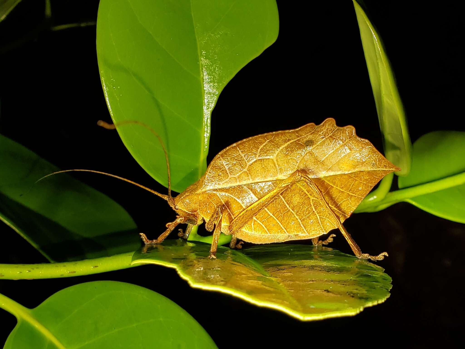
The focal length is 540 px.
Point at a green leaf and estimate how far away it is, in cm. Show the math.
Position in the image: (277, 275)
Edge pixels: (132, 257), (387, 292)
Size in the image = √((387 − 132)² + (292 − 257)²) = 257 px
Actual size ≈ 4.6 cm
Distance = focal length × actual size ÷ size in the image = 540 × 4.6 ÷ 257 = 9.7 cm
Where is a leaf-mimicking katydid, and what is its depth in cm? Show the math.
Position in the image: (280, 185)
Edge pixels: (96, 171), (397, 169)
Size in the image = √((397 − 96)² + (171 − 169)²) = 301 px
Actual size ≈ 6.8 cm
Distance = focal length × actual size ÷ size in the image = 540 × 6.8 ÷ 301 = 12.2 cm
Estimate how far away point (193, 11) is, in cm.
12.1
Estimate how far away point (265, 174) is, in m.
0.121
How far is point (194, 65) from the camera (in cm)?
12.3
